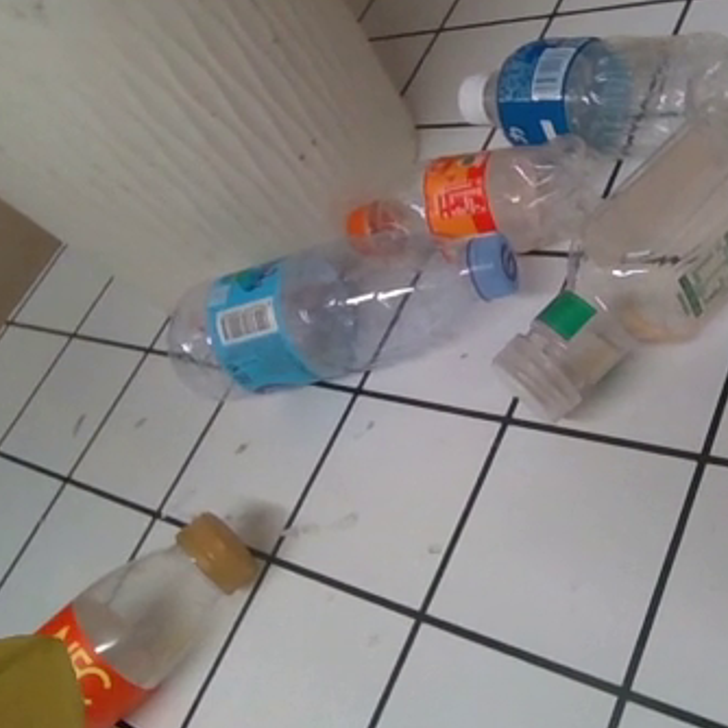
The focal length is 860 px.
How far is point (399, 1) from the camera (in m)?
0.695
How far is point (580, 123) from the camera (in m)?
0.440
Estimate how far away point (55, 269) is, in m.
0.722
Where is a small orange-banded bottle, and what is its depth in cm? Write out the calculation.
Location: (140, 617)
Opposite edges: (100, 581), (177, 666)
Span in the image = √((177 − 100)² + (666 − 581)²) = 115 px
Physical span ≈ 5.5 cm
Distance = focal length × physical span / span in the image = 860 × 5.5 / 115 = 41.1 cm
